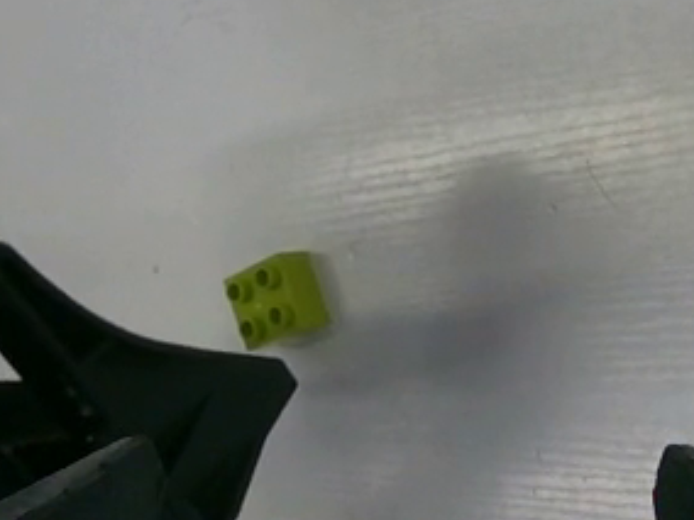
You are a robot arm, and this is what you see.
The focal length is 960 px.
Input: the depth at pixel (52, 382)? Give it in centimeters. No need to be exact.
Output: 25 centimeters
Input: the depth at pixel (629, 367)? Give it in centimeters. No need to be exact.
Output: 32 centimeters
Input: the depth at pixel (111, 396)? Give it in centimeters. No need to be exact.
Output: 26 centimeters
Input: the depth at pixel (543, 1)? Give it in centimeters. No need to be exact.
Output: 33 centimeters
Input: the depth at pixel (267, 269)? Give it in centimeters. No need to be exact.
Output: 39 centimeters
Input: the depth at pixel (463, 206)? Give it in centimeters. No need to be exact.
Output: 36 centimeters
